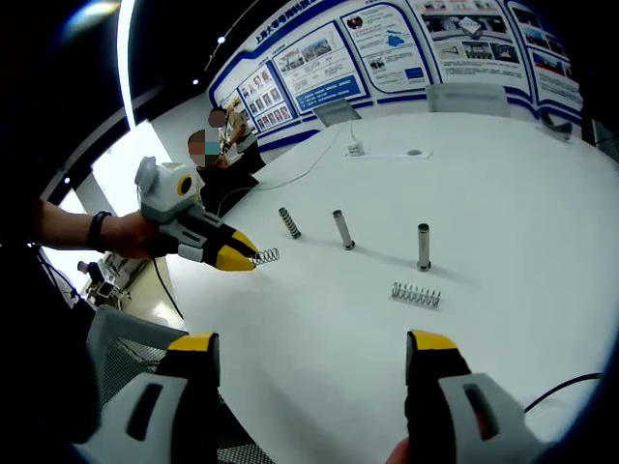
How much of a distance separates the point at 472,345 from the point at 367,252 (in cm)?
17.3

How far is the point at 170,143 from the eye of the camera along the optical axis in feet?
10.457

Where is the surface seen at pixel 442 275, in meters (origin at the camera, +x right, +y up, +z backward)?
(0.140, -0.039, -0.187)

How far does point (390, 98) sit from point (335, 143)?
1638mm

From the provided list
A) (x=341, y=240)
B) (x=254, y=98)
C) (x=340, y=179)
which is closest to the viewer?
(x=341, y=240)

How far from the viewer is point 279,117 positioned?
2.827m

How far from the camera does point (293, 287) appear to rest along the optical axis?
0.863 feet

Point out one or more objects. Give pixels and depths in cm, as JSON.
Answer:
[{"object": "loose spring", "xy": [416, 295], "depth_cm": 17.9}]

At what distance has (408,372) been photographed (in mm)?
79

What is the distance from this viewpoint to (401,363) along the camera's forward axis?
0.140m

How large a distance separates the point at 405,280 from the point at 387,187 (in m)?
0.215

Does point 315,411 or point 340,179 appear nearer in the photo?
point 315,411

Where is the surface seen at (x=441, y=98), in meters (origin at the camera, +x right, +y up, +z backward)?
(0.609, 0.671, -0.646)

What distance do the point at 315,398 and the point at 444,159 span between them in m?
0.480

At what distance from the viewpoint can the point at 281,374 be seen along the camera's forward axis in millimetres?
174

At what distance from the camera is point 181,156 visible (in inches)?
135.26

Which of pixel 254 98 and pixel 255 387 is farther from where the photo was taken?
pixel 254 98

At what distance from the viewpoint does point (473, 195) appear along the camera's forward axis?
9.72 inches
